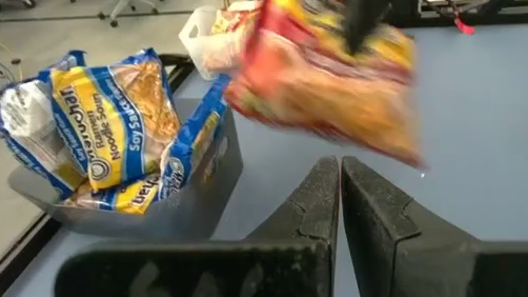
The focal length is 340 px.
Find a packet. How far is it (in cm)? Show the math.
Location: (117, 121)
Opposite edges: (100, 66), (136, 180)
Span in the image = sqrt((136 - 100)^2 + (180 - 66)^2) = 120 px
Actual span: about 12.1 cm
Distance = focal length * actual span / span in the image = 340 * 12.1 / 120 = 34.3 cm
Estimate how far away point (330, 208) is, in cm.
7.0
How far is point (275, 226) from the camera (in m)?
0.06
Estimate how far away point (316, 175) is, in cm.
9.0
